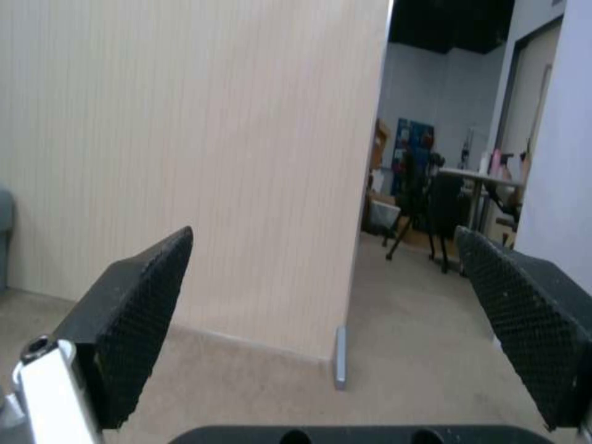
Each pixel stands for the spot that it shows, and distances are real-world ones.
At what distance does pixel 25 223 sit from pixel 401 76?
553.3cm

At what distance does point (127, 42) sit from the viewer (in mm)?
916

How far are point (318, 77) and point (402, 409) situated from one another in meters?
0.776

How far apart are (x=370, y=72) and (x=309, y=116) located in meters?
0.204

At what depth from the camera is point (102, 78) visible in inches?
36.87

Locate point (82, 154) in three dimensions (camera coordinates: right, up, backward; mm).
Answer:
(-706, 168, -977)

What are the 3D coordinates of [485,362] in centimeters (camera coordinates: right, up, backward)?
(78.8, -44.2, -124.1)

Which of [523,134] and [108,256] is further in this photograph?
[523,134]

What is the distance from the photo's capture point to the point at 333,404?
83.1 cm

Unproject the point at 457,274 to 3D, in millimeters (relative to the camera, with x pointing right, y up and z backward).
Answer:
(1418, -348, -2630)

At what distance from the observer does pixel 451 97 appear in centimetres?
521.9

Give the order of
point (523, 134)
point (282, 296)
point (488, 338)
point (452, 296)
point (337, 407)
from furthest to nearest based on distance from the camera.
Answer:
point (523, 134), point (452, 296), point (488, 338), point (282, 296), point (337, 407)

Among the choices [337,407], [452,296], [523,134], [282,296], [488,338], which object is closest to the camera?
[337,407]

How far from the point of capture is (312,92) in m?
0.908

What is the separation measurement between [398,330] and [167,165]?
108.8 cm

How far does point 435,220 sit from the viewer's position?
277.6 cm

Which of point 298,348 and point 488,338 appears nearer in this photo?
point 298,348

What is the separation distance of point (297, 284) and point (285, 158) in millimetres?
316

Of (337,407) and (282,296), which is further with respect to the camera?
(282,296)

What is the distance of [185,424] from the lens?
686 mm

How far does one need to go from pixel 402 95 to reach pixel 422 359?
15.969 ft

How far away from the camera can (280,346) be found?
3.420 ft

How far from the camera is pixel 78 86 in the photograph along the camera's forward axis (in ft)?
3.094
